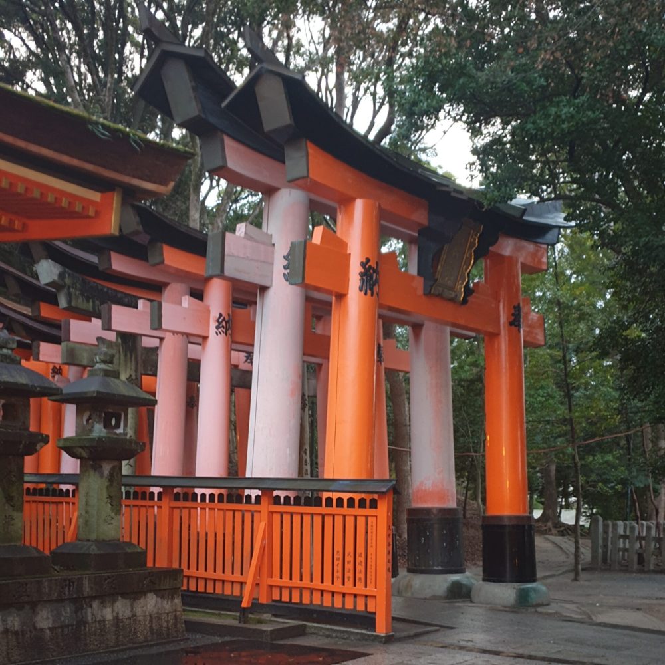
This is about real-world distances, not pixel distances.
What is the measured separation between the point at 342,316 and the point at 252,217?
45.0ft

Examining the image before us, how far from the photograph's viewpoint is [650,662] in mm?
6848

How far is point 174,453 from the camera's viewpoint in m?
14.2

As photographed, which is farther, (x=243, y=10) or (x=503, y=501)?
(x=243, y=10)

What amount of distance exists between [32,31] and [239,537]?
17.3 m

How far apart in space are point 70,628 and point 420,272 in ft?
20.3

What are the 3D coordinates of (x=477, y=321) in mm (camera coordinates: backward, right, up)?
(-11773, 2042, 154)

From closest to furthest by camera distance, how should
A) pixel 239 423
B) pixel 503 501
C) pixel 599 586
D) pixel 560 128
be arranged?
1. pixel 560 128
2. pixel 503 501
3. pixel 599 586
4. pixel 239 423

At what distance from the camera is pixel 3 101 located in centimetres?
803

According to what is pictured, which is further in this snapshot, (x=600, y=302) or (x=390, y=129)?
(x=600, y=302)

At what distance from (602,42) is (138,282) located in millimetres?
9512

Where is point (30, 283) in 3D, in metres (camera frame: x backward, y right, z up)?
(-16.12, -5.80, 0.94)

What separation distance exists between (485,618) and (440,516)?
2330 millimetres

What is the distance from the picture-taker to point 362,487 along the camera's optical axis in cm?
746

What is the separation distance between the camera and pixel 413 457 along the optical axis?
1230 cm

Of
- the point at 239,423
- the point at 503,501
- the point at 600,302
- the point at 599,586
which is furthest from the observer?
the point at 600,302

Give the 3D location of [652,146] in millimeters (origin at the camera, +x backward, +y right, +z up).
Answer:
(-10438, 3988, 2315)

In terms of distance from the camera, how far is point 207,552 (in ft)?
28.1

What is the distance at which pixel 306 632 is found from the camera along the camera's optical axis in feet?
25.2

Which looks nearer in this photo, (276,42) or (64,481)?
(64,481)

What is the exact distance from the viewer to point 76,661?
6.47 m

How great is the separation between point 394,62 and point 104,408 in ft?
36.1

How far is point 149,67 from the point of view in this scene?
9.05m
